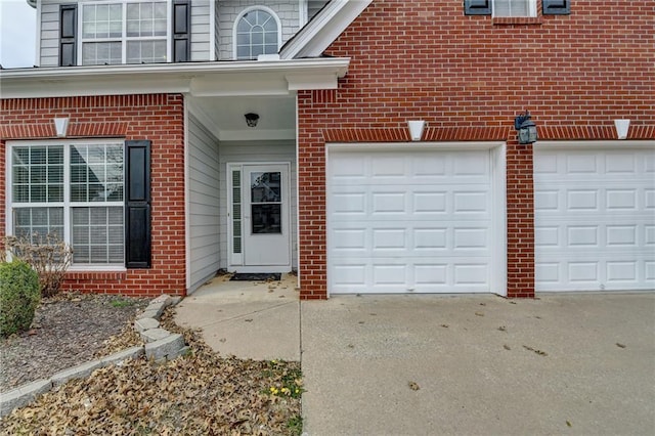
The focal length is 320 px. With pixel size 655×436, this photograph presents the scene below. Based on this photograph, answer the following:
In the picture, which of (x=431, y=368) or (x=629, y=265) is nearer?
(x=431, y=368)

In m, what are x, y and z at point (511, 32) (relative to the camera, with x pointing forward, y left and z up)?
(4.56, -2.61, 2.63)

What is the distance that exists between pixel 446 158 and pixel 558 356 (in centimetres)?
285

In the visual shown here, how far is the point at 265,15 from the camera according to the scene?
20.4ft

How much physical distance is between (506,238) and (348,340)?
2.85m

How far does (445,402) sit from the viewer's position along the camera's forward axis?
218 cm

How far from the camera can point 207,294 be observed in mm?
4836

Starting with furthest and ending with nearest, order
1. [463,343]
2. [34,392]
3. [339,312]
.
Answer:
[339,312]
[463,343]
[34,392]

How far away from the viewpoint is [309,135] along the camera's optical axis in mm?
4480

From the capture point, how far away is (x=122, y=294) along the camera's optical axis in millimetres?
4547

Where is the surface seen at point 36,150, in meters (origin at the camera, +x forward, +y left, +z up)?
(4.74, 4.29, 0.99)

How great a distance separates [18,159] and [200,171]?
2.52m

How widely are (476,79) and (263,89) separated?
9.92ft

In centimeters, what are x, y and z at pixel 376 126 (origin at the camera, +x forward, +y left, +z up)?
(450, -68, 128)

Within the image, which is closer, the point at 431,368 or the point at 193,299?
the point at 431,368

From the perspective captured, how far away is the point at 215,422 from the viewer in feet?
6.52

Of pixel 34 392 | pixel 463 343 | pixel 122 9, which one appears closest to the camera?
pixel 34 392

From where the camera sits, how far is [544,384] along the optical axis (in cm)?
239

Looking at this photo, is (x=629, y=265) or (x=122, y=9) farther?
(x=122, y=9)

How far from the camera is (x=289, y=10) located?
6168 mm

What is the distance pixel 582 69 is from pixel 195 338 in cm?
609

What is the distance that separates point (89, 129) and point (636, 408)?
6459 millimetres

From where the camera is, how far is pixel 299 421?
2.01m
